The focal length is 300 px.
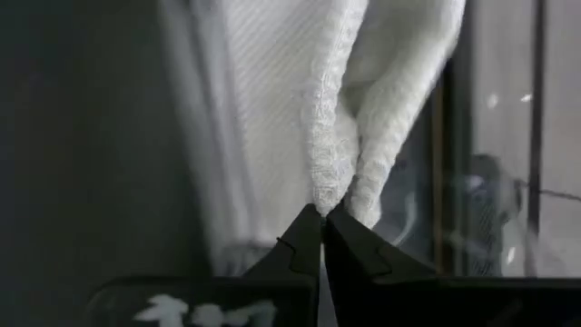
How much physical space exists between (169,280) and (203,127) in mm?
188

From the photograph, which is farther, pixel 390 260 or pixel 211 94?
pixel 211 94

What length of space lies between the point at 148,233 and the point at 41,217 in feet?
0.22

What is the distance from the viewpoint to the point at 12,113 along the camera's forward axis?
0.610 ft

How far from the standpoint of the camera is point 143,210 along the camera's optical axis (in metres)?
0.21

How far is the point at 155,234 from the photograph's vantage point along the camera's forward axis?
211mm

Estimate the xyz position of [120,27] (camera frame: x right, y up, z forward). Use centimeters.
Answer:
(-11.5, 9.2, 19.5)

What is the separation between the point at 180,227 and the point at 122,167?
0.06 meters

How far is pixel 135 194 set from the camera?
8.09 inches

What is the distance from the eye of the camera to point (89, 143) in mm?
197

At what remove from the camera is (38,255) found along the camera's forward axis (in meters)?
0.20

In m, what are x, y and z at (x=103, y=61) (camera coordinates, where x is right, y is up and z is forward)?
(-0.125, 0.069, 0.194)

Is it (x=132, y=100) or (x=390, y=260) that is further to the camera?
(x=132, y=100)

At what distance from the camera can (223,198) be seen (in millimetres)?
219

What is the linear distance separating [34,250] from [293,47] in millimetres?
218

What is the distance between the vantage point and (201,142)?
8.36 inches

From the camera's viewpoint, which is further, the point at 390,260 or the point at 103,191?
the point at 103,191
